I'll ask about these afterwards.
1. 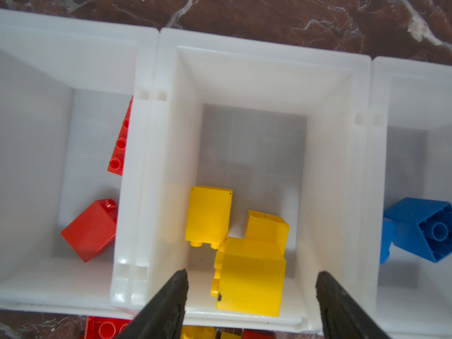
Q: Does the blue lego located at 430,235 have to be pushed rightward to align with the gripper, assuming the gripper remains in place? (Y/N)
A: N
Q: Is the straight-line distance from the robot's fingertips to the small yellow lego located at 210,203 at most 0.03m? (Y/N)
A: N
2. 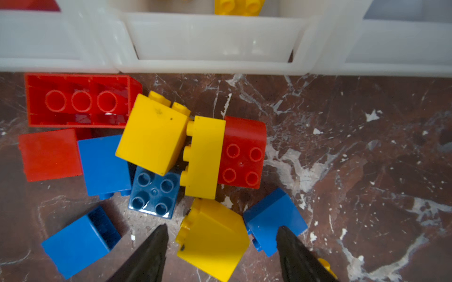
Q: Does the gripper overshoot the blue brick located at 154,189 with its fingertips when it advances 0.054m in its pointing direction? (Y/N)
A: Y
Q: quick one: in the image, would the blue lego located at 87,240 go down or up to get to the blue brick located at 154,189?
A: up
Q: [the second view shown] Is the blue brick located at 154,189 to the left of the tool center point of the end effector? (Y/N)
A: Y
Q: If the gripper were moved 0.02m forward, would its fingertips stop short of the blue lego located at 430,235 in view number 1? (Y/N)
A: Y
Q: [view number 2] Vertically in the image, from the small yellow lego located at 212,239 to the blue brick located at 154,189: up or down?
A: up
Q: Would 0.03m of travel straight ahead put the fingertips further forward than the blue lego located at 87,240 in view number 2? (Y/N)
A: Y
